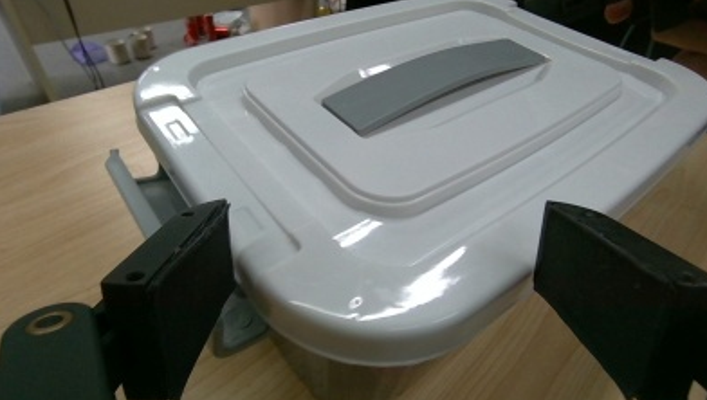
From the camera, how far is the handle seen at <431, 81>, in mm?
186 mm
From the camera, how far is the point at <626, 381>, in mm?
71 mm
From the camera, how far is the box seen at <437, 164>, in mm?
143 mm
From the camera, how far is the point at <219, 269>, in mm?
88 mm
From the camera, how far is the point at <330, 145>, in mm?
151 mm
